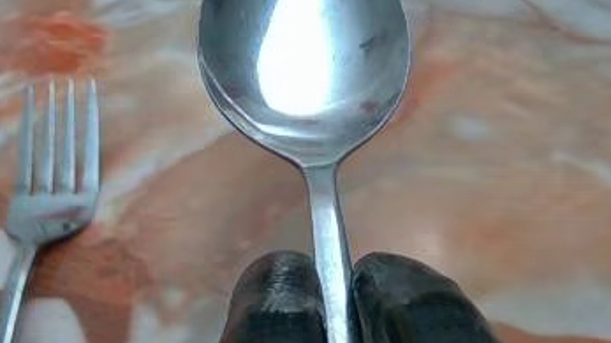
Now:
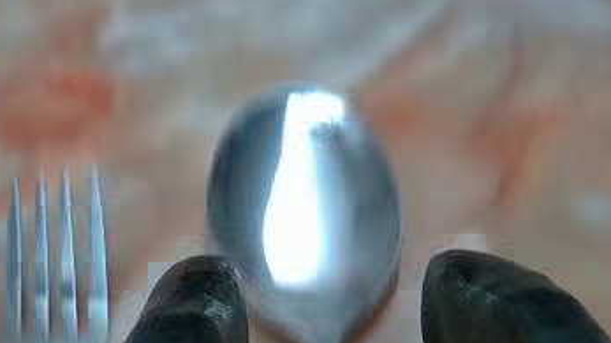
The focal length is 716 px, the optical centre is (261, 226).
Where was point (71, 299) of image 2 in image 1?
[70, 171]
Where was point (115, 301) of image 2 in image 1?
[104, 172]
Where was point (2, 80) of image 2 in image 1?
[13, 24]
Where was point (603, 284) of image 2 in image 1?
[467, 176]
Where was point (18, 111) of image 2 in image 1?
[27, 47]
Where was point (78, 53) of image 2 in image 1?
[77, 8]
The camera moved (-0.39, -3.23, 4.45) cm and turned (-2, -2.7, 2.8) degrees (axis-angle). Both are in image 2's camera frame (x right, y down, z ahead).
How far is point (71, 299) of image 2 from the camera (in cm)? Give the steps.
Same point in image 1: (70, 171)
Lens distortion: small
With the camera's turn undone = (70, 171) rotated by (2, 2.7, -2.8) degrees = (102, 155)
Shift in y = 155 - 299 = -144 px
Pixels from centre = 155 - 226 = -71 px
Depth = (focal length * move down - pixels from centre * move ahead) / shift = (716 * (-3.23) - (-71) * 4.45) / (-144) = (-2312.68 - (-315.95)) / (-144) = -1996.73 / (-144) = 13.9 cm
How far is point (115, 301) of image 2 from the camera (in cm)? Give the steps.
Same point in image 1: (104, 172)
Lens distortion: small
With the camera's turn undone = (104, 172) rotated by (2, 2.7, -2.8) degrees = (136, 154)
Shift in y = 154 - 301 = -147 px
Pixels from centre = 154 - 226 = -72 px
Depth = (focal length * move down - pixels from centre * move ahead) / shift = (716 * (-3.23) - (-72) * 4.45) / (-147) = (-2312.68 - (-320.4)) / (-147) = -1992.28 / (-147) = 13.6 cm
